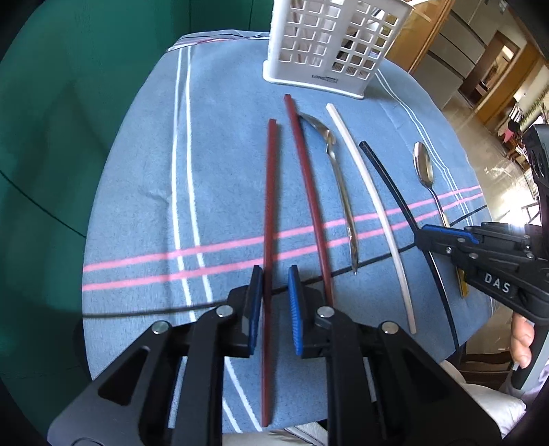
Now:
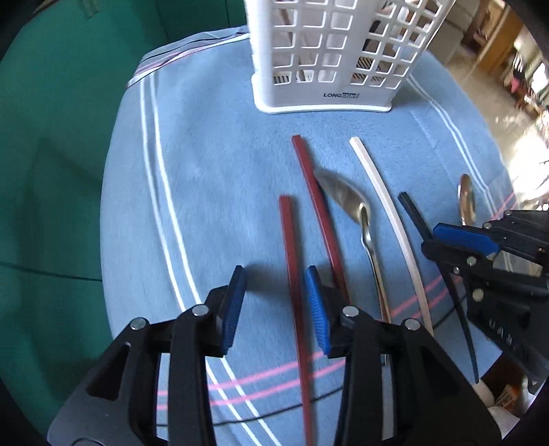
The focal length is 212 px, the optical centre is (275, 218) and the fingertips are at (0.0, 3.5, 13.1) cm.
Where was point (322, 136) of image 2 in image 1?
[307, 100]
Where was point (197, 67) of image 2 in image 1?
[225, 48]
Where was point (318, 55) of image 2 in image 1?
[311, 45]
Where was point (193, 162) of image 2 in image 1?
[211, 96]
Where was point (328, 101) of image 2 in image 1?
[315, 82]
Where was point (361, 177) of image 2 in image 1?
[331, 125]
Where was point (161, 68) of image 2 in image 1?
[197, 44]
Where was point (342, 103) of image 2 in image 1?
[326, 85]
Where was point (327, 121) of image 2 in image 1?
[312, 94]
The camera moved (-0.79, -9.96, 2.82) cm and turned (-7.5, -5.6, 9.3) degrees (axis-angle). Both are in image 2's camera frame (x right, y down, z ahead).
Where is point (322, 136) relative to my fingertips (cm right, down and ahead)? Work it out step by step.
Same point in image 1: (307, 100)
Lens distortion: too large to triangulate
Depth by eye ≈ 16.2 cm
Right of the camera ≈ 3.9 cm
Down from the camera ≈ -6.7 cm
Offset = (right, down, depth) − fingertips = (3.9, -6.7, 16.2) − (0.0, 3.5, 13.1) = (3.9, -10.2, 3.1) cm
Between the fingers? no
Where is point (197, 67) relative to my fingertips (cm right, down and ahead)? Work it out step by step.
Same point in image 1: (225, 48)
Lens distortion: too large to triangulate
Depth by eye ≈ 18.1 cm
Right of the camera ≈ -8.8 cm
Down from the camera ≈ -17.0 cm
Offset = (right, down, depth) − fingertips = (-8.8, -17.0, 18.1) − (0.0, 3.5, 13.1) = (-8.8, -20.5, 5.0) cm
Between the fingers? no
